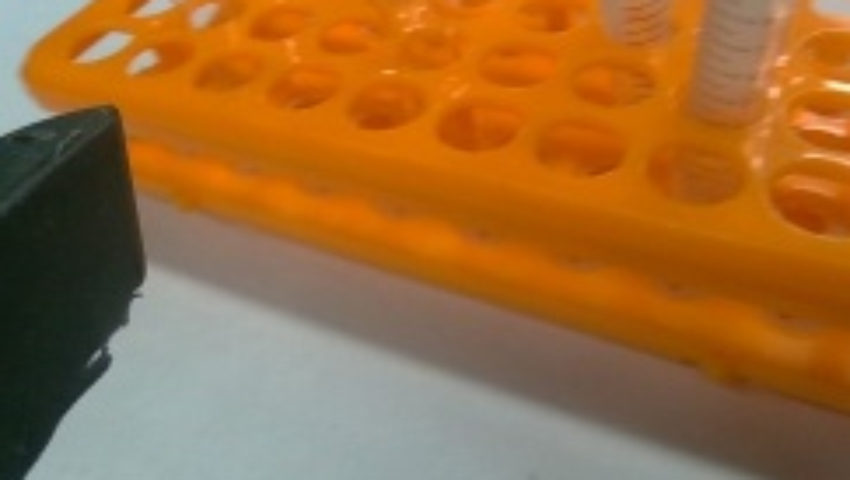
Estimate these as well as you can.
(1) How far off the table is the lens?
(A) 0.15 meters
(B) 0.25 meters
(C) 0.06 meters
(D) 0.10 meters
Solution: A
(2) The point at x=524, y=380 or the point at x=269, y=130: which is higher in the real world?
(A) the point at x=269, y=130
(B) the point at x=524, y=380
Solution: A
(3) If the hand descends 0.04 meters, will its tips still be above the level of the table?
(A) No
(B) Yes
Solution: B
